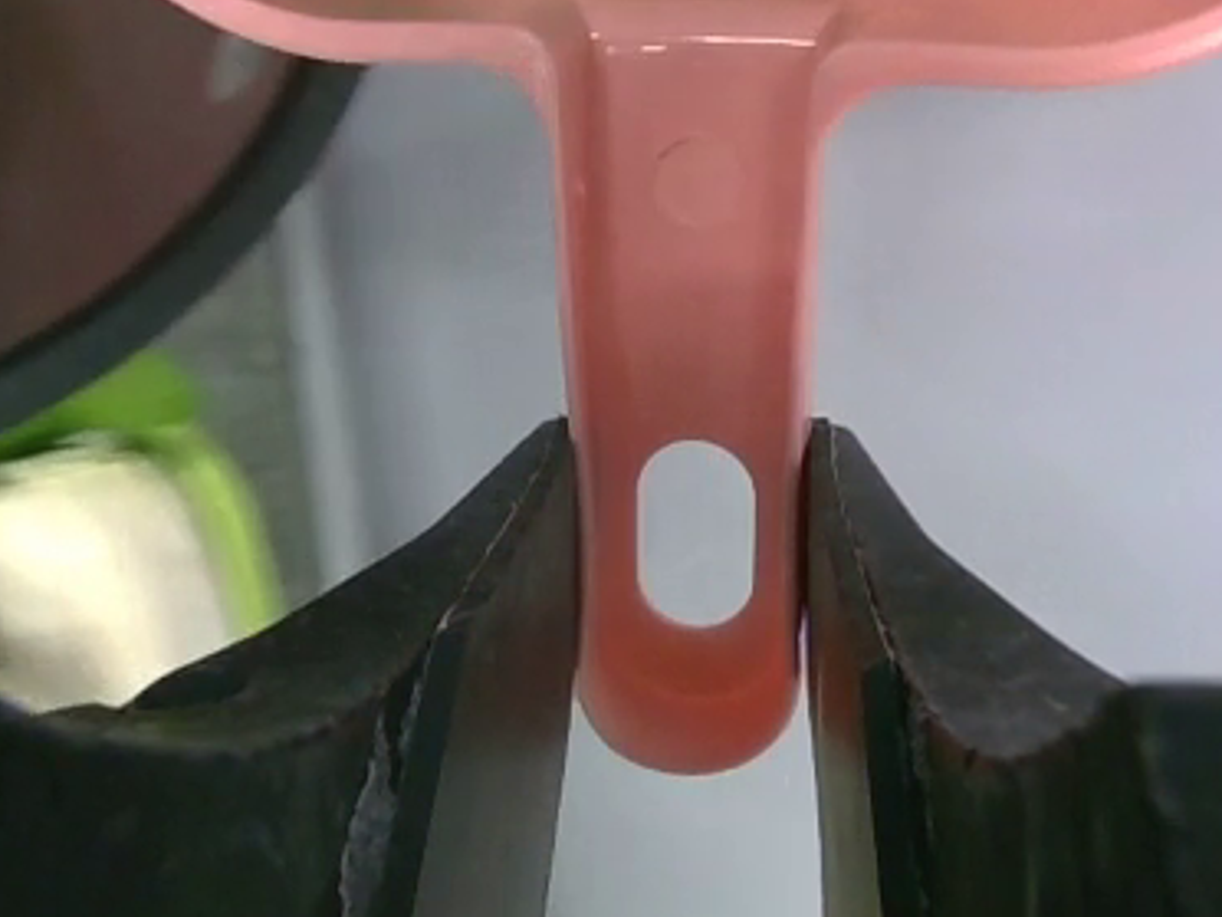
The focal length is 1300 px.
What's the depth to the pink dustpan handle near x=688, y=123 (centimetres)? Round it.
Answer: 13 cm
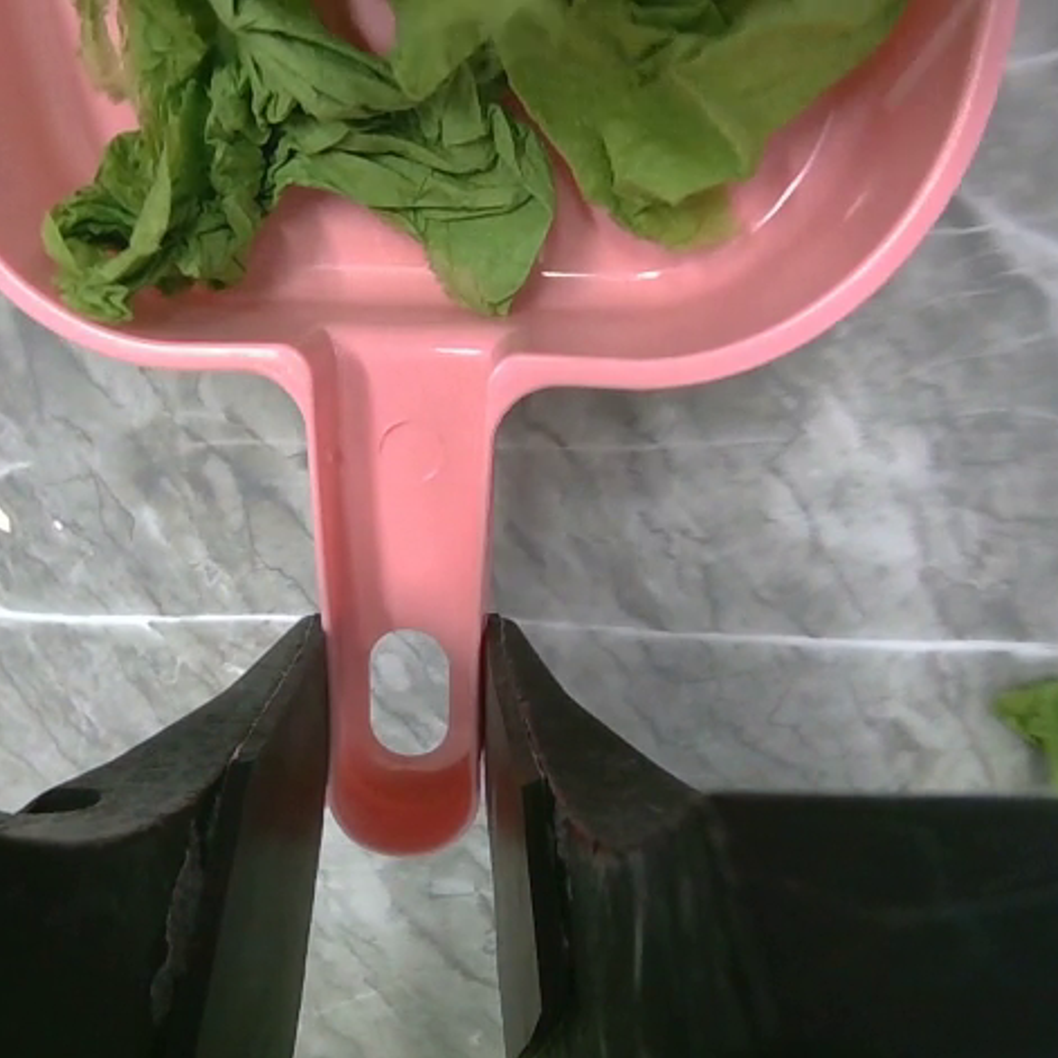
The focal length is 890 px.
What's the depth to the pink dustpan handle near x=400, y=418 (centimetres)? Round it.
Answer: 13 cm
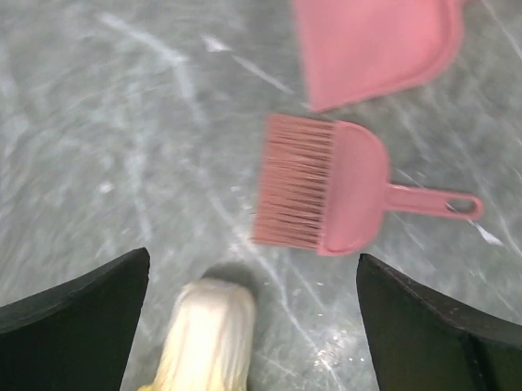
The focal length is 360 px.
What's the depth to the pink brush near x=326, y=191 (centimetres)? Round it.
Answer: 33 cm
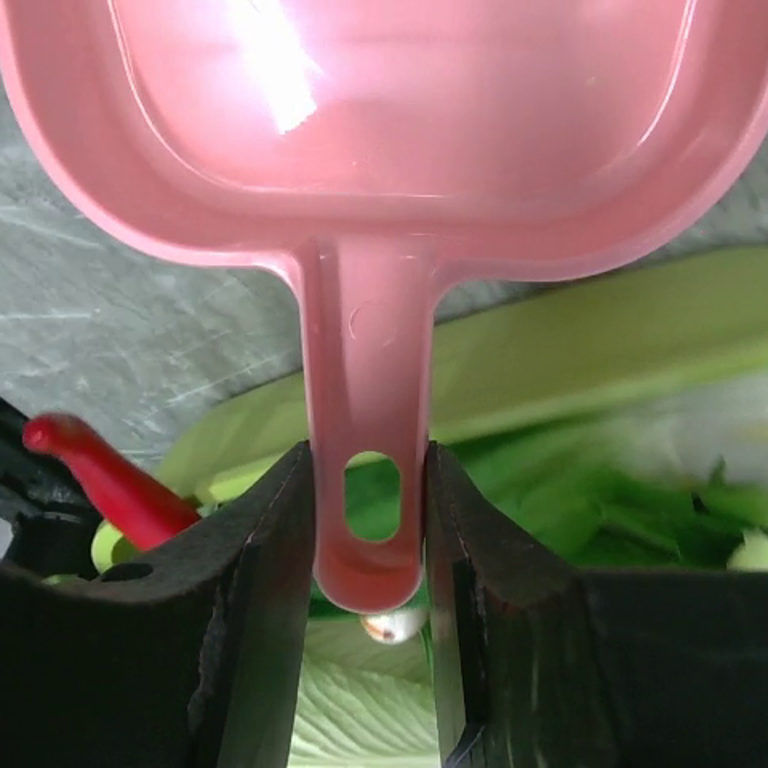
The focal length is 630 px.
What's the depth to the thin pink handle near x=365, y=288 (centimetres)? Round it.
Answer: 12 cm
